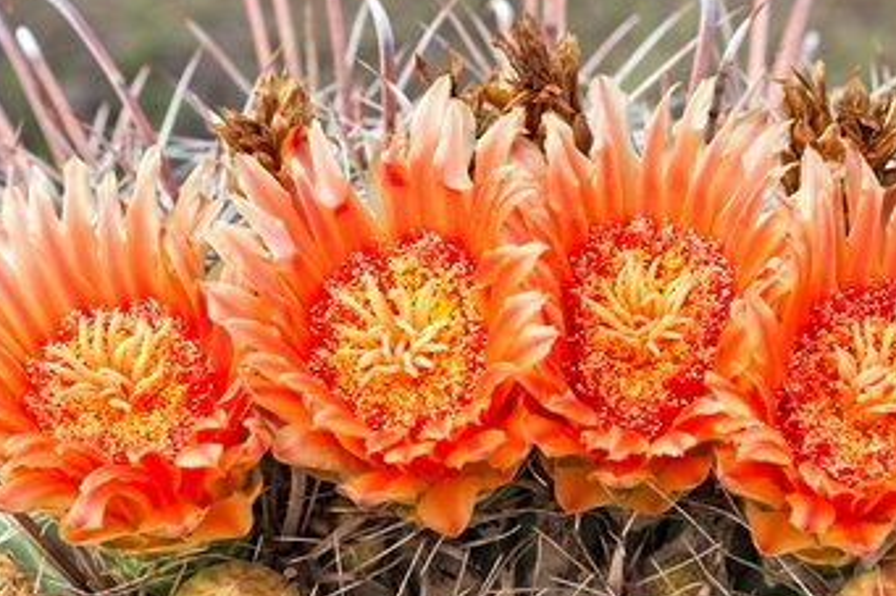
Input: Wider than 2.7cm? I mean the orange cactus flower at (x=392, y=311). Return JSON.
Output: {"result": true}
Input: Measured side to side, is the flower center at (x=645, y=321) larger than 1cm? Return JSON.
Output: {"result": true}
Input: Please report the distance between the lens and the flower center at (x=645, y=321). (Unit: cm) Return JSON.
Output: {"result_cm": 39.7}
